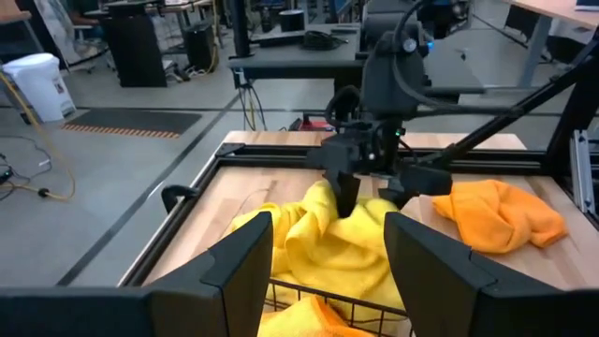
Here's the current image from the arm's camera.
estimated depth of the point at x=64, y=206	81.9 inches
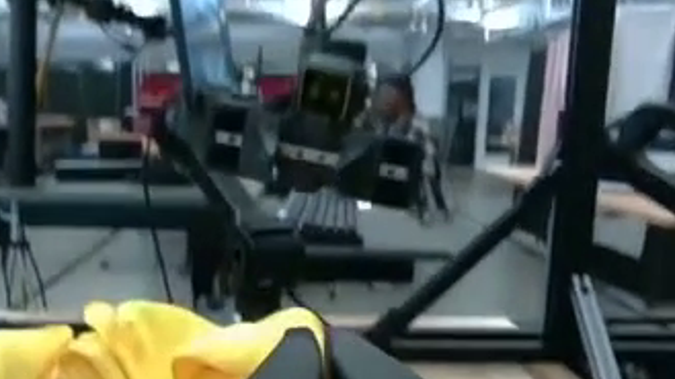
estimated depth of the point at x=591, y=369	29.2 inches
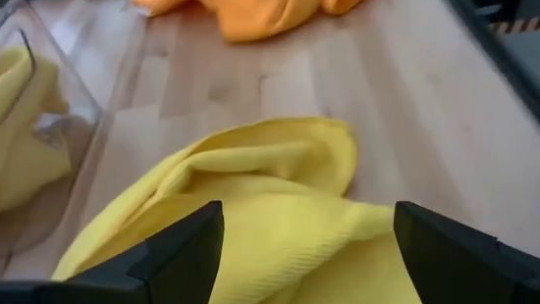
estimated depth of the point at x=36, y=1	18.9 inches
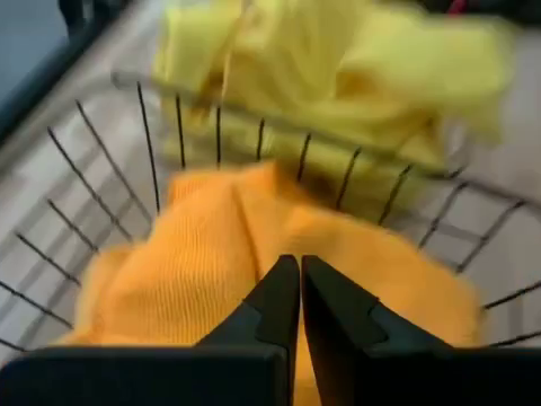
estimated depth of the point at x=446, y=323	5.8 inches
